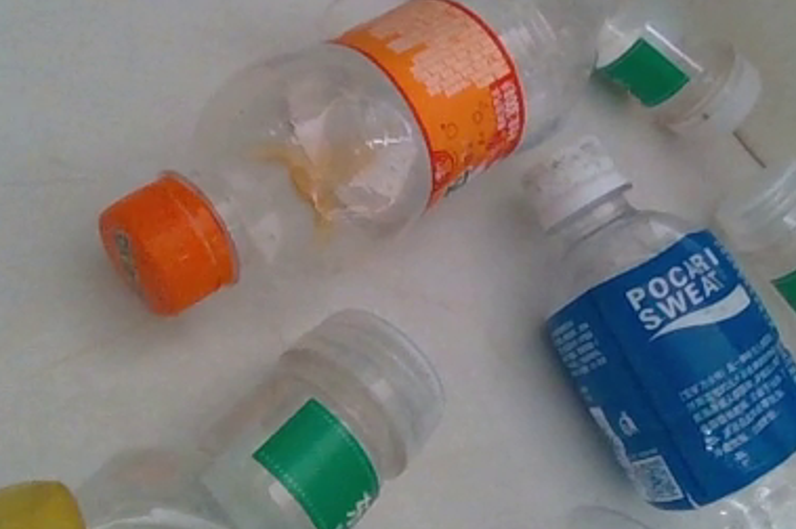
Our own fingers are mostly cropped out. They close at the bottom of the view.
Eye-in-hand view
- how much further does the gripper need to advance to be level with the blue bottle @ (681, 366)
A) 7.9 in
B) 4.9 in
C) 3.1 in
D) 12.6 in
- B)
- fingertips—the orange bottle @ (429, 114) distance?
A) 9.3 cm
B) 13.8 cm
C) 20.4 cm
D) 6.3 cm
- B)
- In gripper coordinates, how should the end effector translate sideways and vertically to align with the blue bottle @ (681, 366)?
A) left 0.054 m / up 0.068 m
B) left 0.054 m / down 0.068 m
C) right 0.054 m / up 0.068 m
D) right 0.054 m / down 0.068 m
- D)
